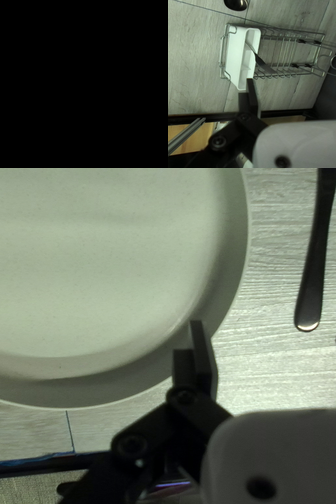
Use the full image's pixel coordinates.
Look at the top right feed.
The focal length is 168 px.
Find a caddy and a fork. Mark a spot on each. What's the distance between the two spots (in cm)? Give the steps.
Caddy: pixel (234, 59), depth: about 42.9 cm
Fork: pixel (263, 62), depth: about 40.4 cm
Gap across the image: about 6.8 cm
Depth gap = 42.9 - 40.4 = 2.5 cm
Distance = sqrt(gap across the image^2 + depth gap^2) = sqrt(6.8^2 + 2.5^2) = 7.2 cm
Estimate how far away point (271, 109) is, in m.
0.680
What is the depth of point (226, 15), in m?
0.447
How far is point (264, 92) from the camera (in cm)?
62.2
